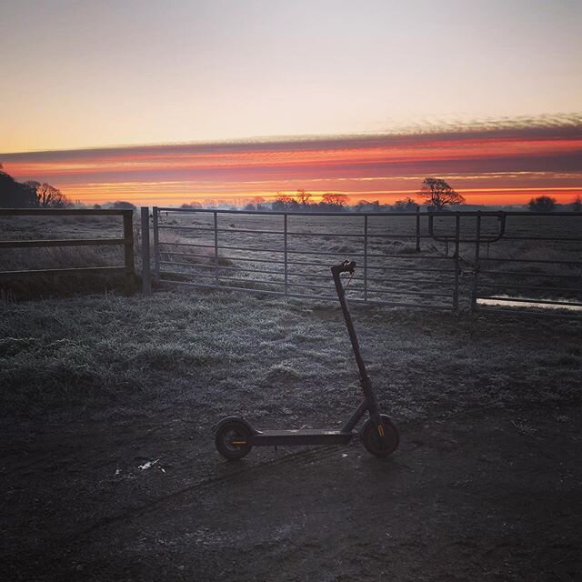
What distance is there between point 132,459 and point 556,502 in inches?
114

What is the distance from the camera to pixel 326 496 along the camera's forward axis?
11.0ft

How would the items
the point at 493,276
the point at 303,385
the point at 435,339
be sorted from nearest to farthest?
the point at 303,385 → the point at 435,339 → the point at 493,276

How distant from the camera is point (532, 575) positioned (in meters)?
2.62

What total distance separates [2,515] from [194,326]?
186 inches

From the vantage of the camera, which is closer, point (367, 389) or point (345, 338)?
point (367, 389)

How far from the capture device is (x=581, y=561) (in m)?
2.73

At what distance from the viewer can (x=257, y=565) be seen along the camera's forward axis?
2.68 meters

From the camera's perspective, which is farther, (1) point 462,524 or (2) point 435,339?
(2) point 435,339

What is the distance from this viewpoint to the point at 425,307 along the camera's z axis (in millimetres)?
8836

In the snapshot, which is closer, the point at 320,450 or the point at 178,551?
the point at 178,551

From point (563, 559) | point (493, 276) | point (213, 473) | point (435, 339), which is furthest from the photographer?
point (493, 276)

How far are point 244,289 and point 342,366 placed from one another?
4.67m

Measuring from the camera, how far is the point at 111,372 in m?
5.57

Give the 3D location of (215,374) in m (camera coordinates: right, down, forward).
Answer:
(-0.82, 0.90, 5.76)

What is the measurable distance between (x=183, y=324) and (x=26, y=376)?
2815 mm

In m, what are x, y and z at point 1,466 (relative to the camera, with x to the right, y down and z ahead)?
(-2.08, 1.26, 3.81)

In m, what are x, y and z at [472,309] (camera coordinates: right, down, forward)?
(2.98, 0.31, 8.72)

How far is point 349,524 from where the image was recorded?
3.04 metres

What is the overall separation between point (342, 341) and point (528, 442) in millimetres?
3322

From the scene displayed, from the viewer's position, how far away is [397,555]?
2.76 m

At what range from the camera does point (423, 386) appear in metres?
5.43

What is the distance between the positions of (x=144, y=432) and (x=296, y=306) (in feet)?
18.4
